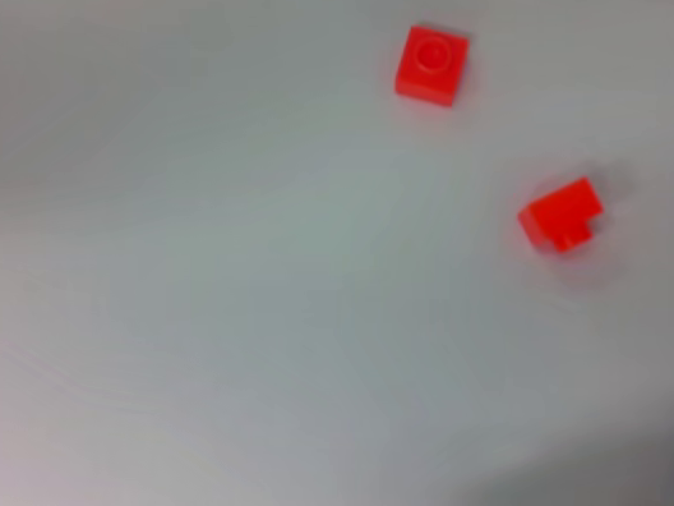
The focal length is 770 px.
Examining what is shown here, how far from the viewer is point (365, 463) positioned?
0.19 m

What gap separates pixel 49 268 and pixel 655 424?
6.22 inches

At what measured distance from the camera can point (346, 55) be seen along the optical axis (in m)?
0.21

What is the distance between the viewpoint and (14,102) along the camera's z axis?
0.700 feet

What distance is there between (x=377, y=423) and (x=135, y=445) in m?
0.06

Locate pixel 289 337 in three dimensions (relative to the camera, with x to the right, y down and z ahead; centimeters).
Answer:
(-1.2, 2.2, 19.8)

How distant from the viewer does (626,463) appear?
187mm

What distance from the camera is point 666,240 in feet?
0.64

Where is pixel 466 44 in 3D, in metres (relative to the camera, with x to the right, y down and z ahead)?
(0.033, -0.054, 0.198)

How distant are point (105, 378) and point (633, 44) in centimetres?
16.2

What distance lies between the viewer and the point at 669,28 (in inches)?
7.94

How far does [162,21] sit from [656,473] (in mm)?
172

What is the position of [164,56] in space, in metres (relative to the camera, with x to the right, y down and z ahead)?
(-0.047, -0.054, 0.212)

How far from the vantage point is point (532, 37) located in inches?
8.04

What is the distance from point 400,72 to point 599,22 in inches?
2.17

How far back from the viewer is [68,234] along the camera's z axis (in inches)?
8.14

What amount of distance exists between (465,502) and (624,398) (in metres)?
0.05

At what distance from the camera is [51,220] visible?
0.682 ft
